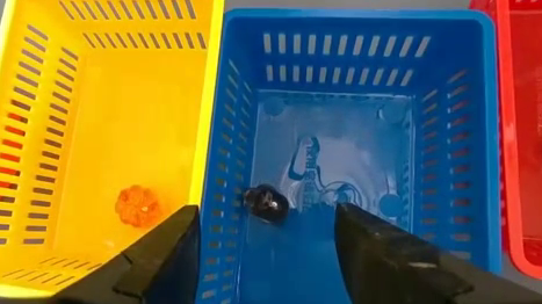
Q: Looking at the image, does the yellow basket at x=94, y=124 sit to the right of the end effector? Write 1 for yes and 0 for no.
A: 0
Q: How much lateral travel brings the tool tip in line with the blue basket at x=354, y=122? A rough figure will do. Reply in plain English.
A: With respect to the gripper tips, the lateral displacement of the blue basket at x=354, y=122 is 6 cm to the right.
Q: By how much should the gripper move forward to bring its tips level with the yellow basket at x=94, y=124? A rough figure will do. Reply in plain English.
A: The approach depth from the fingertips to the yellow basket at x=94, y=124 is about 13 cm.
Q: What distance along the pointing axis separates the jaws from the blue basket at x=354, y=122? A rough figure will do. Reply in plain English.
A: The approach-axis offset between the TCP and the blue basket at x=354, y=122 is 11 cm.
